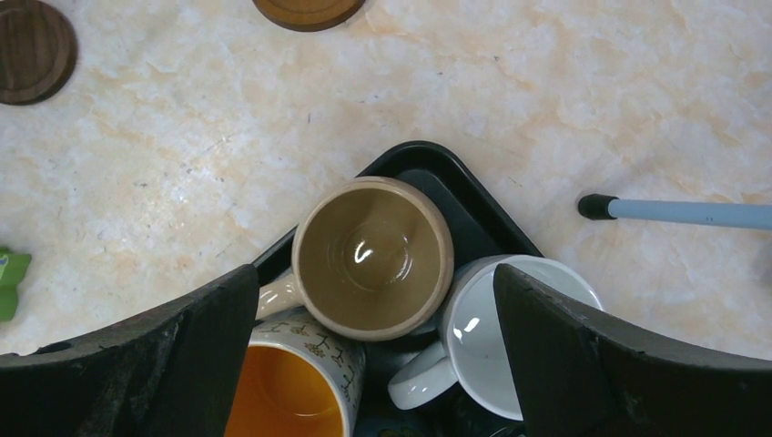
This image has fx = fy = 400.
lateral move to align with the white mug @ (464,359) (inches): 1.9 to the right
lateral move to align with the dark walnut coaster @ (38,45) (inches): 11.0 to the left
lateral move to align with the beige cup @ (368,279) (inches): 0.4 to the left
